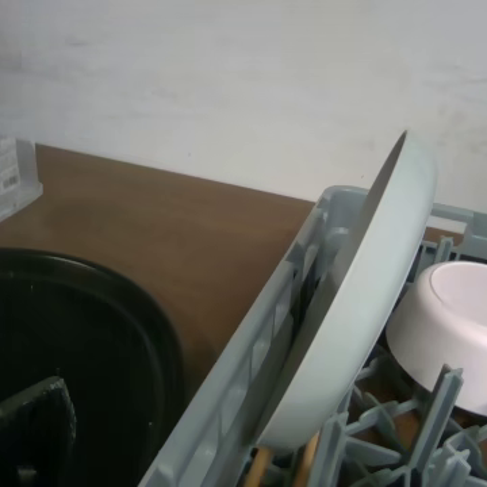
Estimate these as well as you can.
> In this picture, the white bowl seen at 478,322 is left of the gripper or right?
right
> Would a 20 centimetres advance of the TCP along its approach vector fall short of the white bowl seen at 478,322?
no
